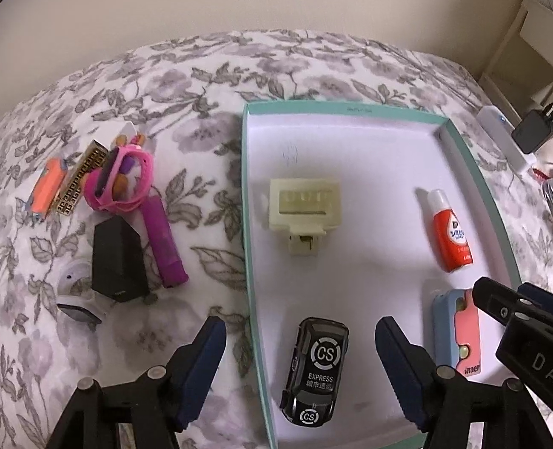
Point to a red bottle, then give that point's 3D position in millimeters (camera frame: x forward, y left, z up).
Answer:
[451,233], at (179, -142, -4)

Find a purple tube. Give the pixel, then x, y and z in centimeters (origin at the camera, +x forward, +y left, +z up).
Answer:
(164, 242), at (18.7, 8.6, -1.2)

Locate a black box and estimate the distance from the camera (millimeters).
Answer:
(117, 265), 146 millimeters

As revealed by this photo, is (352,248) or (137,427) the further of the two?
(352,248)

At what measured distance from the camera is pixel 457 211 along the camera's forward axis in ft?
0.698

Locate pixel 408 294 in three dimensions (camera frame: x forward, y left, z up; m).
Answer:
(0.177, -0.100, -0.052)

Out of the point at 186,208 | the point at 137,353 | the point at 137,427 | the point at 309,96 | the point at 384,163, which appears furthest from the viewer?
the point at 309,96

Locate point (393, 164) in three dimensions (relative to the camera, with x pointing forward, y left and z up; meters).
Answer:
(0.233, -0.112, 0.061)

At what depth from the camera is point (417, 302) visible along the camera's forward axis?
0.173m

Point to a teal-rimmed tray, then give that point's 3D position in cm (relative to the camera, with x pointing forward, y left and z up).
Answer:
(249, 233), at (17.9, 1.9, -0.6)

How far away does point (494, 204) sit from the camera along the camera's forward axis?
0.608 feet

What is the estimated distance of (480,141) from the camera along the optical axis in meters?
0.273

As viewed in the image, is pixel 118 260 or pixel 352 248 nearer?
pixel 118 260

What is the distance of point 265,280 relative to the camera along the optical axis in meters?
0.182

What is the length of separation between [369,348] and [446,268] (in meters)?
0.096

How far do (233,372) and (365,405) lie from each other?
95 mm

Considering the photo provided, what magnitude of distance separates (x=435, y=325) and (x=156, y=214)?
0.773 ft

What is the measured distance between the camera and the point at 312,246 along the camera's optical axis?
185 mm

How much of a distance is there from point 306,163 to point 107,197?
171mm

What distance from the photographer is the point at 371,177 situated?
22.5 cm

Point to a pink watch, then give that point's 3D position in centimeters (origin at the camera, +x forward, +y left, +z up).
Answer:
[123, 178], at (20.6, 13.8, 4.5)

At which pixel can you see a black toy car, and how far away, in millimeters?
(316,371), 128 millimeters

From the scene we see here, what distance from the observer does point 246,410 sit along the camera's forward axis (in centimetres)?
14.2
